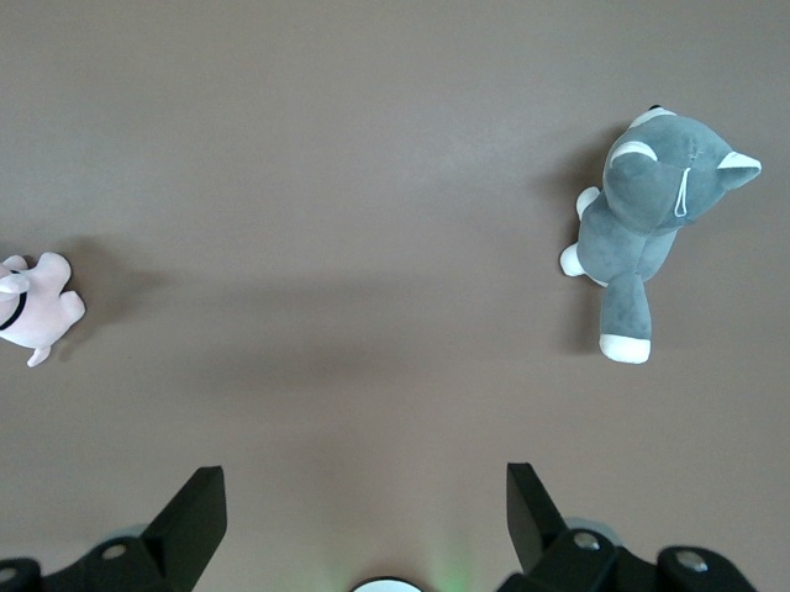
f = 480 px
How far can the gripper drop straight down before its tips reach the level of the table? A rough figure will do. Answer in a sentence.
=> The drop is 0.47 m.
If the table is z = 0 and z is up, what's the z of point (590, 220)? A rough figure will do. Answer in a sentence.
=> Its height is 0.06 m.
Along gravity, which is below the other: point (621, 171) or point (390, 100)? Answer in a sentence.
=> Point (390, 100) is lower.
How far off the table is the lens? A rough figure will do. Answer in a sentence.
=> It's 0.62 m up.
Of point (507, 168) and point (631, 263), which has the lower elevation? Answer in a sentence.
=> It's point (507, 168).
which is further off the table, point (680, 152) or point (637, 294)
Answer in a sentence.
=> Point (680, 152) is higher.
